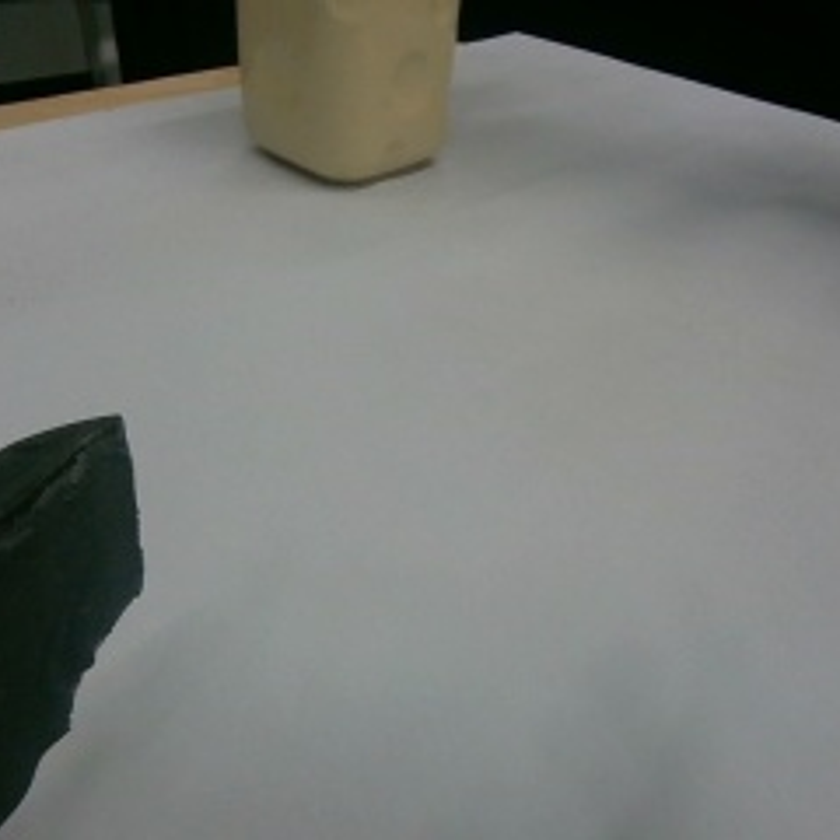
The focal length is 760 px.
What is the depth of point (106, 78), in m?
1.671
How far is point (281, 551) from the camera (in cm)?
18.9
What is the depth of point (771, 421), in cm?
25.2
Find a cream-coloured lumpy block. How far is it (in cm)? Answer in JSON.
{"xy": [344, 61], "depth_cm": 32.6}
